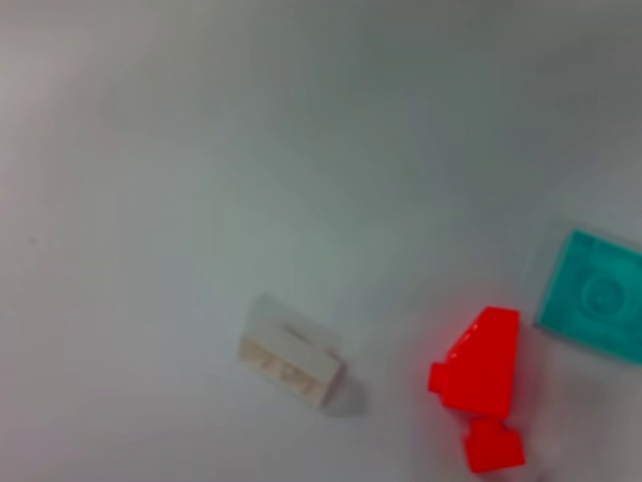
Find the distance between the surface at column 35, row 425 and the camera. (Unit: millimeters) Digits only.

202

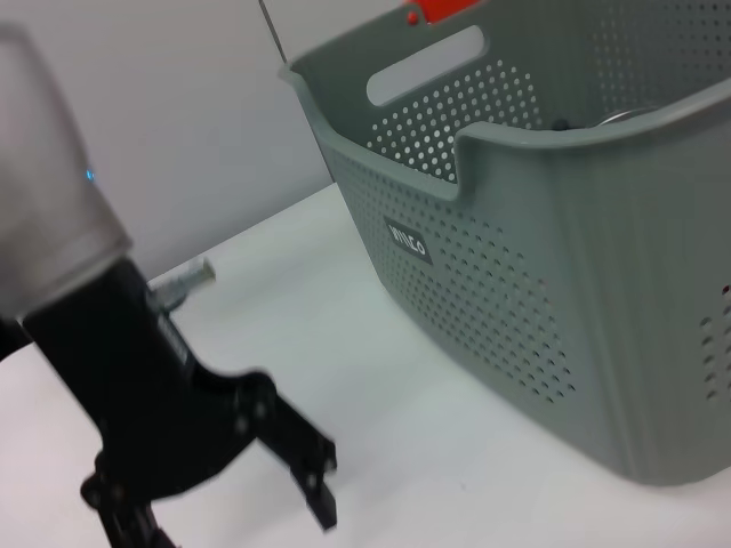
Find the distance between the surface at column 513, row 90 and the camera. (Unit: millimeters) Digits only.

591

